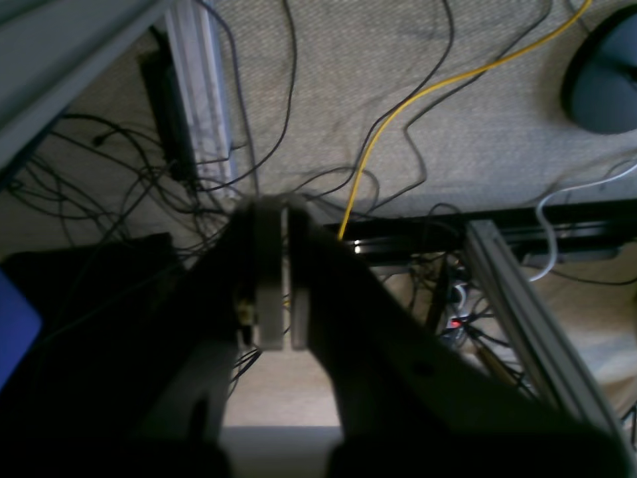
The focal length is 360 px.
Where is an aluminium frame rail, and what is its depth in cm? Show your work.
Pixel: (526, 318)
Edges: (514, 349), (556, 322)
Apparent size = sqrt((556 - 514)^2 + (349 - 322)^2) = 50 px
Physical size ≈ 7.8 cm
Depth = focal length * physical size / apparent size = 360 * 7.8 / 50 = 56.2 cm
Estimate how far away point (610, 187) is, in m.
0.738
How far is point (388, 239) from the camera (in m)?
0.789
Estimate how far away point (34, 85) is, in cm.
16.8
